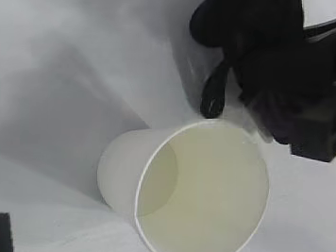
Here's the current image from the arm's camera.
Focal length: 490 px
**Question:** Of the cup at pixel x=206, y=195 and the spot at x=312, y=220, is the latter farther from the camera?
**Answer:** Yes

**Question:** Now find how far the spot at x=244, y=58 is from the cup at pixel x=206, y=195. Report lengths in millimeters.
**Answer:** 81 mm

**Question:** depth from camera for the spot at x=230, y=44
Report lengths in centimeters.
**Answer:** 28.0 cm

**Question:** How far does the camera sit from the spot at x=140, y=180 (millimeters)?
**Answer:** 201 mm

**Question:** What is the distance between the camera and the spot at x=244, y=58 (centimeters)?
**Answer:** 27.6 cm

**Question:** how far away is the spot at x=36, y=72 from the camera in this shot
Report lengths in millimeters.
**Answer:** 255 mm

